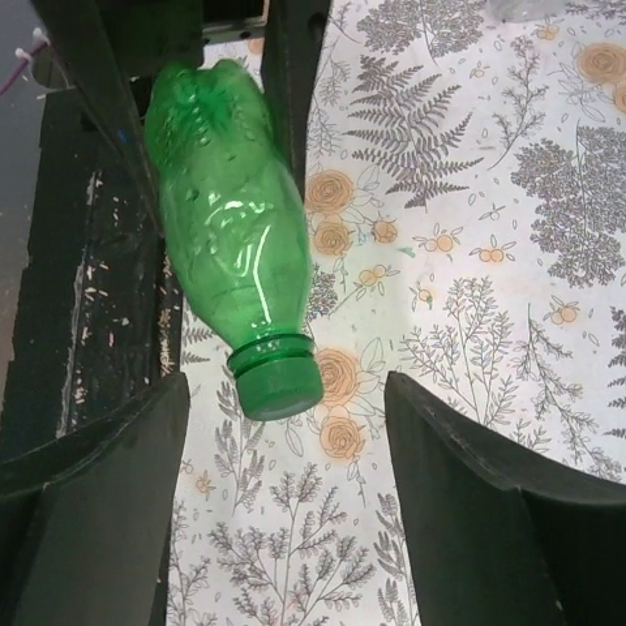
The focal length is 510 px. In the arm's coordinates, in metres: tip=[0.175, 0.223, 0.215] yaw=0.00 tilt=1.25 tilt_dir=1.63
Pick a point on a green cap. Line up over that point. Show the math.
Green cap: pixel (281, 387)
Where the gripper would land: (297, 400)
Gap right in the picture ≈ -0.005 m
Gap up in the picture ≈ 0.003 m
Picture right, in the arm's axes = (cos(yaw), sin(yaw)) = (cos(0.00), sin(0.00)) = (1.000, 0.000)
Picture up, in the arm's axes = (-sin(yaw), cos(yaw)) = (0.000, 1.000)
Move = gap right × picture right + gap up × picture up = -0.005 × (1.000, 0.000) + 0.003 × (0.000, 1.000) = (-0.005, 0.003) m
Goal = tip + move = (0.175, 0.223) + (-0.005, 0.003) = (0.170, 0.226) m
Distance to move = √((-0.005)² + 0.003²) = 0.006 m
Lined up before moving (within 0.02 m)? 0.006 < 0.02, so yes
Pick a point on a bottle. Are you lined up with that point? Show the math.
Bottle: pixel (231, 205)
Where the gripper would land: (297, 400)
Gap right in the picture ≈ -0.022 m
Gap up in the picture ≈ 0.069 m
Picture right, in the arm's axes = (cos(yaw), sin(yaw)) = (cos(0.00), sin(0.00)) = (1.000, 0.000)
Picture up, in the arm's axes = (-sin(yaw), cos(yaw)) = (0.000, 1.000)
Move = gap right × picture right + gap up × picture up = -0.022 × (1.000, 0.000) + 0.069 × (0.000, 1.000) = (-0.022, 0.069) m
Goal = tip + move = (0.175, 0.223) + (-0.022, 0.069) = (0.153, 0.292) m
Distance to move = √((-0.022)² + 0.069²) = 0.072 m
Lined up (within 0.02 m)? 0.072 ≥ 0.02, so no
